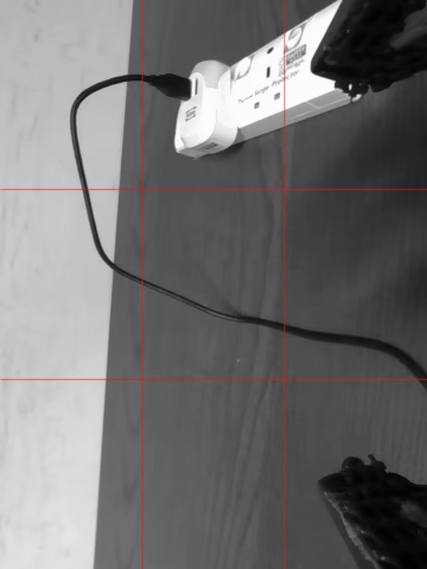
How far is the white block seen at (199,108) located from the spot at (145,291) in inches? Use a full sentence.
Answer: Measured point to point, the white block seen at (199,108) and the spot at (145,291) are 9.6 inches apart.
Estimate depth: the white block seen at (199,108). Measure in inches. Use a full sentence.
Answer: The depth of the white block seen at (199,108) is 12.3 inches.
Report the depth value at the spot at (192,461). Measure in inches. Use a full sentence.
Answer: The camera is separated from the spot at (192,461) by 15.7 inches.
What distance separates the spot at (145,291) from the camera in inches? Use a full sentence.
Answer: The distance from the camera to the spot at (145,291) is 19.2 inches.
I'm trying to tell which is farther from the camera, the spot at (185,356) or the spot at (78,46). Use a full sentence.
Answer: Depth comparison of the spot at (185,356) and the spot at (78,46): the farther is the spot at (78,46).
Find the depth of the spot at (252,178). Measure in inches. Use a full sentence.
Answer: From the viewpoint of this photo, the spot at (252,178) is 13.1 inches away.
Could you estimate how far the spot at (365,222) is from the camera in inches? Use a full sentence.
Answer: The spot at (365,222) appears at a camera distance of 9.7 inches.
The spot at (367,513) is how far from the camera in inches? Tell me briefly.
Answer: The depth at the spot at (367,513) is 2.9 inches.
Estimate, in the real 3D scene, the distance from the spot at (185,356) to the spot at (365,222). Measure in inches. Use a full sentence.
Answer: The actual distance between the spot at (185,356) and the spot at (365,222) is close to 9.4 inches.
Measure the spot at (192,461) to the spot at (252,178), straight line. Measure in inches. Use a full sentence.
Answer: Going straight from the spot at (192,461) to the spot at (252,178) covers 11.3 inches.
